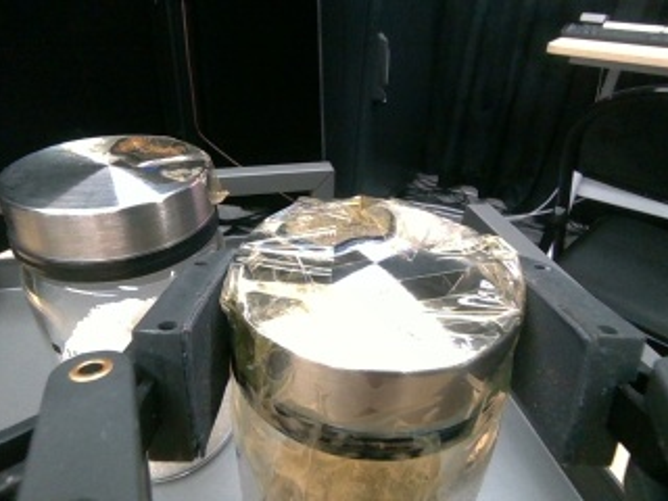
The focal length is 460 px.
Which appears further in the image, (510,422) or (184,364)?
(510,422)

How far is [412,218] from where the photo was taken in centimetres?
8.8

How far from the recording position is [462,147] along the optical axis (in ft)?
6.729

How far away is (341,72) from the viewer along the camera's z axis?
1158mm

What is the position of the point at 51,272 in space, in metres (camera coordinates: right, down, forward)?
(-0.070, 0.005, 0.111)

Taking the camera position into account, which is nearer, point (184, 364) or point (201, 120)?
point (184, 364)

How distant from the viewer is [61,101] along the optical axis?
1.053 meters

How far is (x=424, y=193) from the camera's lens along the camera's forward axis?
2123 mm

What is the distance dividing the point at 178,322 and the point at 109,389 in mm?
13

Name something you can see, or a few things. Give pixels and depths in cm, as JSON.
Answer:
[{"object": "jar", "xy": [374, 345], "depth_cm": 6.2}]

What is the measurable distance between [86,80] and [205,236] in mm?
1182

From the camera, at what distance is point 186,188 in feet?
0.379

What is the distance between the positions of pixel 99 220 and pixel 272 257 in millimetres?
54

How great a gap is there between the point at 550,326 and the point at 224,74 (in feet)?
4.165

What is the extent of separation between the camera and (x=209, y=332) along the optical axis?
0.076 m

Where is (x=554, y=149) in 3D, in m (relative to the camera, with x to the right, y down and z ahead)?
(0.885, -0.407, 1.835)

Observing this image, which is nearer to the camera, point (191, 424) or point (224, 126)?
point (191, 424)

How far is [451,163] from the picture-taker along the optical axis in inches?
81.97
